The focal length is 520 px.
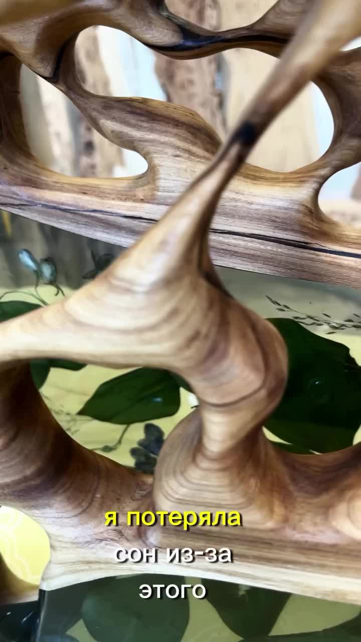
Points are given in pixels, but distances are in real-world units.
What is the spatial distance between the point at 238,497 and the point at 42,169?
0.26 metres

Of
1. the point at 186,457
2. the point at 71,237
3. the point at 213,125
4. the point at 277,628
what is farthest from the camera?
the point at 213,125

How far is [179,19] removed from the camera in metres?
0.28

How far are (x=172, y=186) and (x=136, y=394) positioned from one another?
0.58 feet

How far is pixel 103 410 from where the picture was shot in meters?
0.44

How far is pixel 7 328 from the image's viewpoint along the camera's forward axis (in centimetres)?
20

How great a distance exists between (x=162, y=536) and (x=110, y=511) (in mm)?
34

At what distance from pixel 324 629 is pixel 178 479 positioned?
6.6 inches

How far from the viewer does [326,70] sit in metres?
0.27

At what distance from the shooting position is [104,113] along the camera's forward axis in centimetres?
32

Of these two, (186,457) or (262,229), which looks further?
(262,229)

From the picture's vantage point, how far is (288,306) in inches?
15.1

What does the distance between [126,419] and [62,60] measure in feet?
0.89

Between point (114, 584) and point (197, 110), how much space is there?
604 mm

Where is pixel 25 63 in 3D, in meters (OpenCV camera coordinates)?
(-0.09, -0.15, 0.31)

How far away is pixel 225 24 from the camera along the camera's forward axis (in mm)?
622

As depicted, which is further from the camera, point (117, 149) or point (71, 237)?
point (117, 149)

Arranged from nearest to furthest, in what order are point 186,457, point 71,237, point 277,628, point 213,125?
point 186,457 → point 277,628 → point 71,237 → point 213,125

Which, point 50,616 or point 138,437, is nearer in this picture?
point 50,616

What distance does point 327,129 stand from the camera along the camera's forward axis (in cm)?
72

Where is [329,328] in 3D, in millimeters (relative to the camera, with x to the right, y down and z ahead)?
(110, 5, 385)

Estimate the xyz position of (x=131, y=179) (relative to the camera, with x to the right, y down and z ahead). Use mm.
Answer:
(-33, -94, 346)

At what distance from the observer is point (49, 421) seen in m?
0.28
